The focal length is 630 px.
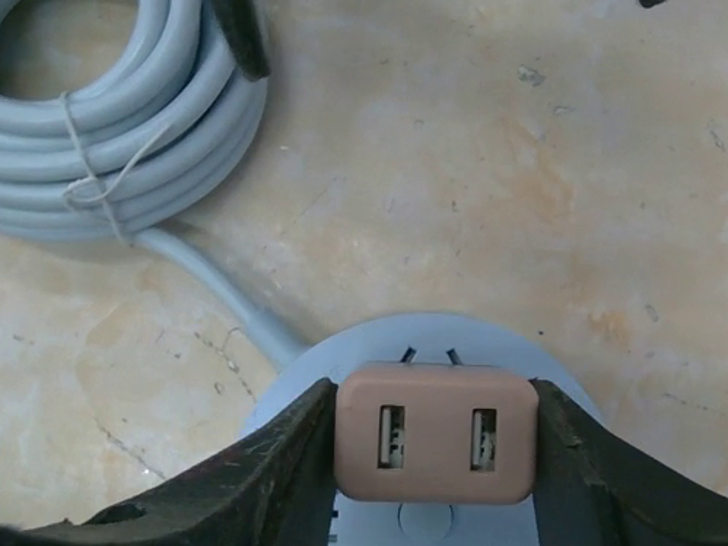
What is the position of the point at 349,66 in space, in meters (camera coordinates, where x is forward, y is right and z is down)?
(0.206, -0.004, -0.065)

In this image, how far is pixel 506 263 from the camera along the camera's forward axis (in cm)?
19.6

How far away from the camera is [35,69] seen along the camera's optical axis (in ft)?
0.70

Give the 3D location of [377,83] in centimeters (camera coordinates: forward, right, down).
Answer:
(20.5, 0.5, -6.0)

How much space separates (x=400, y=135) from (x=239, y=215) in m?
0.06

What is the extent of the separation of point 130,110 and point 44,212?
0.04 m

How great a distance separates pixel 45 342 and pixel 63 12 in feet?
0.34

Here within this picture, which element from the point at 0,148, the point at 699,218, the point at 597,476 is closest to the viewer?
the point at 597,476

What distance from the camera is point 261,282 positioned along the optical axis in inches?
7.96

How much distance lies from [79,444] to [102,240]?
63 millimetres

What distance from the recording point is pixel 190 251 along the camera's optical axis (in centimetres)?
19.2

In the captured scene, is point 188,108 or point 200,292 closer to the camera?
point 188,108

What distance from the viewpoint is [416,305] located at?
7.77 inches

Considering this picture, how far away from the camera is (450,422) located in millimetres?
120

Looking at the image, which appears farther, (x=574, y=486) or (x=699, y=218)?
(x=699, y=218)

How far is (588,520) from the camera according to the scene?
0.264 feet

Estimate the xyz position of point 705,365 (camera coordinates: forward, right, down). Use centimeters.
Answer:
(18.8, 10.9, 3.0)

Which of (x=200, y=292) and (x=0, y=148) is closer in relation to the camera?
(x=0, y=148)

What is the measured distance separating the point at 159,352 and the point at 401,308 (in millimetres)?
75

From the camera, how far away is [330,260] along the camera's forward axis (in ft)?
0.66

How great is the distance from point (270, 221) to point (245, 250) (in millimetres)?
12

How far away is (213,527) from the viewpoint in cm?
6.8

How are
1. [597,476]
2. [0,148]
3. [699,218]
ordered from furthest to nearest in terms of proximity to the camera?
[699,218] → [0,148] → [597,476]
